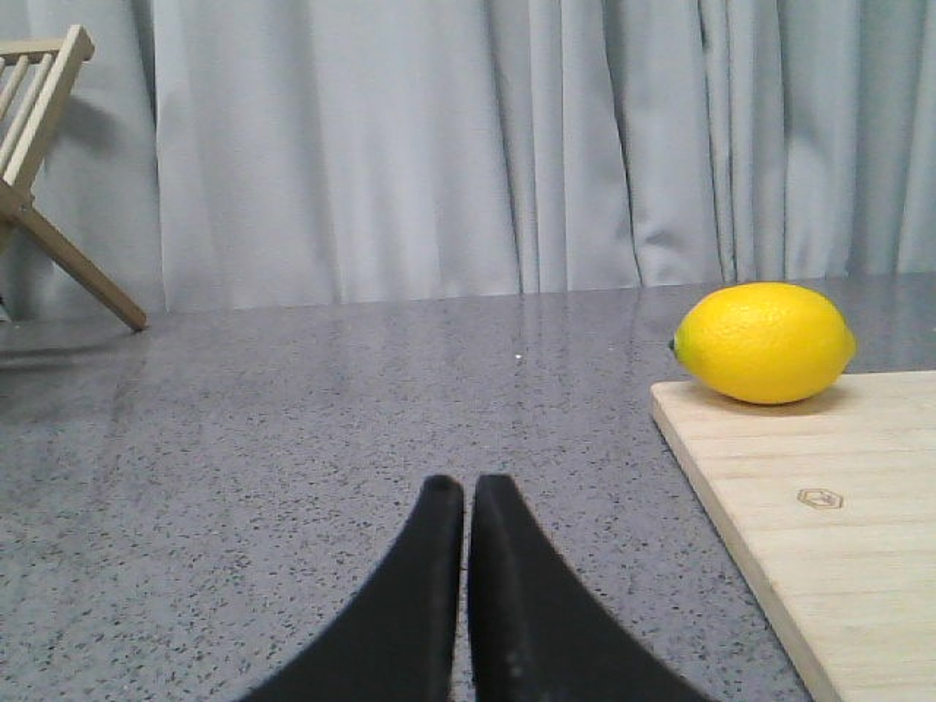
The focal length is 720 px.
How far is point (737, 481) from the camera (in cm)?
31.6
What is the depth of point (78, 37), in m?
0.631
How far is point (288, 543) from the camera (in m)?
0.326
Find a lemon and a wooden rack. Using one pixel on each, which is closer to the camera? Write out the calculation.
Lemon: at (764, 344), depth ≈ 36.5 cm
Wooden rack: at (46, 123), depth ≈ 58.5 cm
Comparison: 36.5 < 58.5
Closer to the camera: lemon
